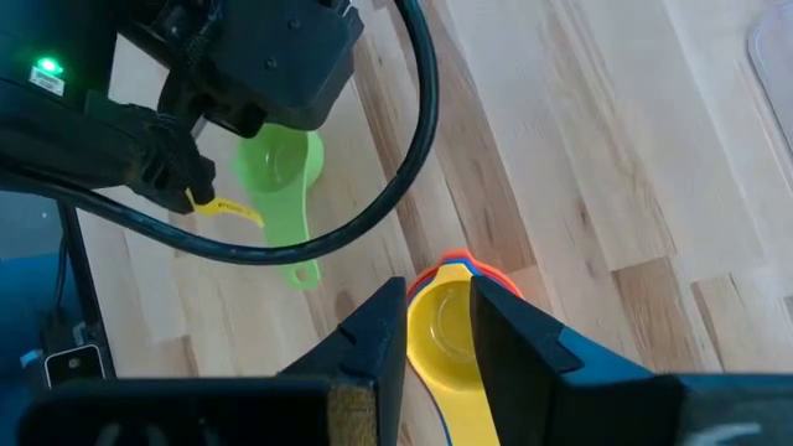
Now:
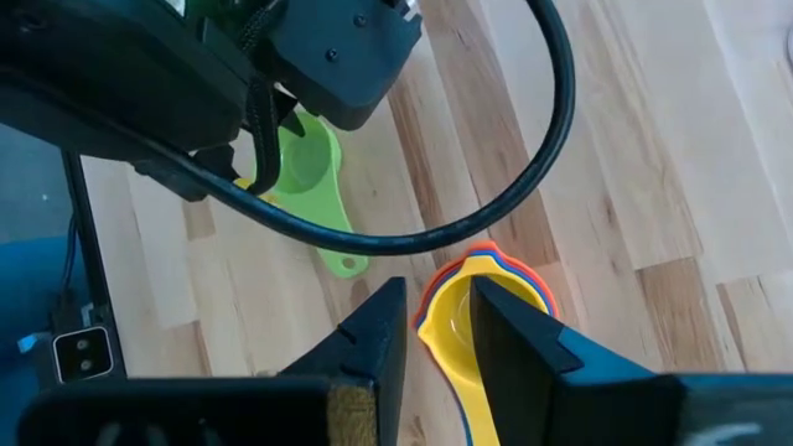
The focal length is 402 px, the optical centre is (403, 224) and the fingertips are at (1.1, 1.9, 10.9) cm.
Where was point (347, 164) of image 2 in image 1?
[326, 174]
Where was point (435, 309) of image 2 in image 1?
[412, 317]
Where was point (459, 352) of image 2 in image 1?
[439, 360]
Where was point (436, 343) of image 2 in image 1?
[415, 352]
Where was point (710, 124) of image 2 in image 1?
[678, 126]
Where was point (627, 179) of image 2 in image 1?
[599, 181]
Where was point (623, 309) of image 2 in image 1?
[601, 310]
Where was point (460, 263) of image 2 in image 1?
[434, 271]
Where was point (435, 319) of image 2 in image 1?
[413, 327]
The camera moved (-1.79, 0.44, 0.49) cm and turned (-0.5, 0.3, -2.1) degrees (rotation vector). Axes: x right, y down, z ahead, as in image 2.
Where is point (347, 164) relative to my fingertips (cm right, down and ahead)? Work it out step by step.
Match in image 1: (326, 174)
Lens distortion: small
Without the rotation = (326, 174) rotated by (0.5, -0.3, 2.1) degrees = (326, 168)
Shift in x = 326 − 347 = -21 px
Pixels from centre = 326 − 403 = -77 px
Depth = (focal length × move right − pixels from centre × move ahead) / shift = (402 × (-1.79) − (-77) × 0.49) / (-21) = (-719.58 − (-37.73)) / (-21) = -681.85 / (-21) = 32.5 cm
Right of the camera = (x − centre x) × depth / focal length = (347 − 403) × 32.5 / 402 = -4.5 cm
Down from the camera = (y − centre y) × depth / focal length = (164 − 224) × 32.5 / 402 = -4.9 cm
Offset = (right, down, depth) − fingertips = (-4.5, -4.9, 32.5) − (1.1, 1.9, 10.9) = (-5.6, -6.8, 21.6) cm
Between the fingers? no
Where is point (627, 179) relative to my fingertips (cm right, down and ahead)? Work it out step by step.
Match in image 1: (599, 181)
Lens distortion: small
Without the rotation = (599, 181) rotated by (0.5, -0.3, 2.1) degrees = (598, 185)
Shift in x = 598 − 627 = -29 px
Pixels from centre = 598 − 403 = 195 px
Depth = (focal length × move right − pixels from centre × move ahead) / shift = (402 × (-1.79) − 195 × 0.49) / (-29) = (-719.58 − 95.55) / (-29) = -815.13 / (-29) = 28.1 cm
Right of the camera ≈ 15.8 cm
Down from the camera ≈ -3.2 cm
Offset = (right, down, depth) − fingertips = (15.8, -3.2, 28.1) − (1.1, 1.9, 10.9) = (14.7, -5.1, 17.2) cm
Between the fingers? no
